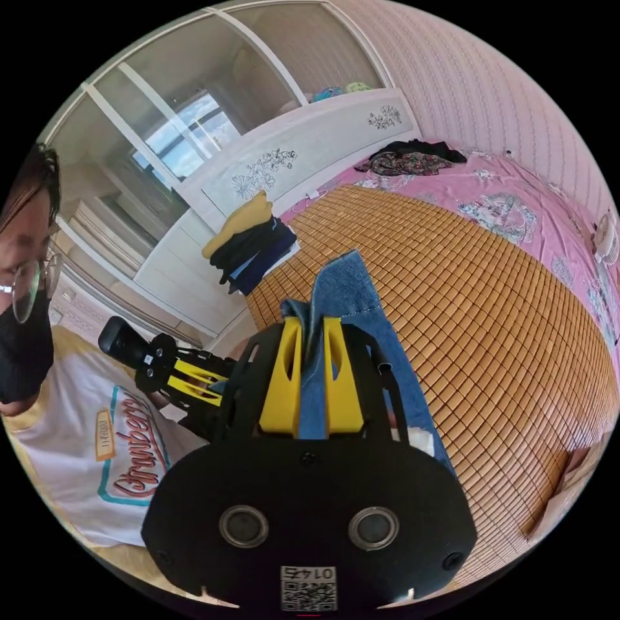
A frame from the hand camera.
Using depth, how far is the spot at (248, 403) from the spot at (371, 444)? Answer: They're about 1.9 in apart.
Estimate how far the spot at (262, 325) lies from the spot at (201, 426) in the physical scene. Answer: They're about 13.9 in apart.
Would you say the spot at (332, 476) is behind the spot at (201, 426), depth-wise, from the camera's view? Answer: Nope.
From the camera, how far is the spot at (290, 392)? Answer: It's about 2.7 in away.
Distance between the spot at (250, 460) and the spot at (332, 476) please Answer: They're about 1.0 in apart.
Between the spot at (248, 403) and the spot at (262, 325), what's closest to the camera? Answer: The closer one is the spot at (248, 403).
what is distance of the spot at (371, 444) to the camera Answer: About 1.9 in.
